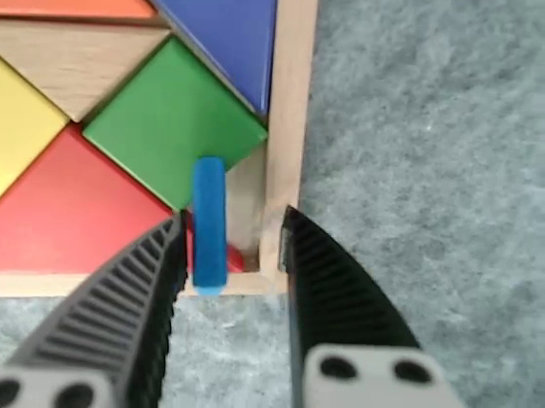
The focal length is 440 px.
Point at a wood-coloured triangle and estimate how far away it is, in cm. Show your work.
Pixel: (69, 58)
Endpoints: (60, 109), (65, 23)
Apparent size = sqrt((65 - 60)^2 + (109 - 23)^2) = 86 px
Actual size ≈ 2.1 cm
Distance = focal length * actual size / apparent size = 440 * 2.1 / 86 = 10.7 cm
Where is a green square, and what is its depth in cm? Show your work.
Pixel: (171, 121)
Endpoints: (131, 174), (221, 85)
Apparent size = sqrt((221 - 131)^2 + (174 - 85)^2) = 127 px
Actual size ≈ 3.5 cm
Distance = focal length * actual size / apparent size = 440 * 3.5 / 127 = 12.1 cm
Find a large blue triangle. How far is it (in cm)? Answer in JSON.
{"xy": [215, 0], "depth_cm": 10.5}
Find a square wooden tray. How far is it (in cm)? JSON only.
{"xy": [298, 87], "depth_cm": 11.4}
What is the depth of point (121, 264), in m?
0.101
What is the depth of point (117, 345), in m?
0.081
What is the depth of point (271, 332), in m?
0.164
